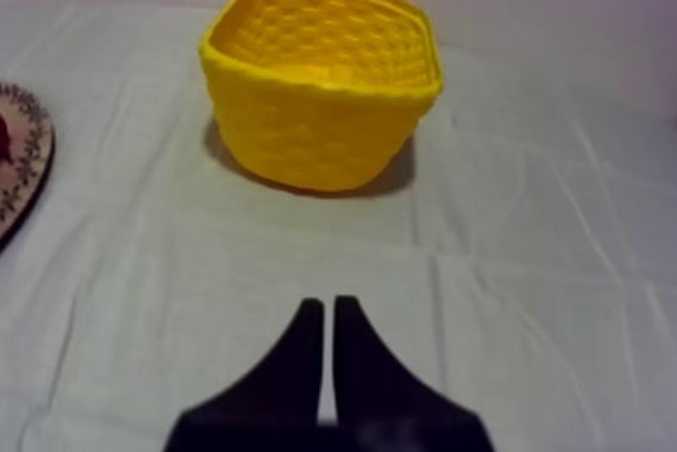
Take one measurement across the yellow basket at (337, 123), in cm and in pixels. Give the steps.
Actual size ≈ 16.0 cm
Opposite edges: (210, 95), (436, 95)
Size in pixels = 436 - 210 = 226 px
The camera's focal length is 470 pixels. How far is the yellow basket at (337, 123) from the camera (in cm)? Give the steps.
Distance from the camera = focal length · actual size / size in pixels = 470 · 16.0 / 226 = 33.3 cm
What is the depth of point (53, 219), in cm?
30.0
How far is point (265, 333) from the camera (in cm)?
28.2
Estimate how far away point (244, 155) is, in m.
0.352
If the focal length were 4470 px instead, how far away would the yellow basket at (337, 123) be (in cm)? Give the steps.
Distance from the camera = focal length · actual size / size in pixels = 4470 · 16.0 / 226 = 316.5 cm
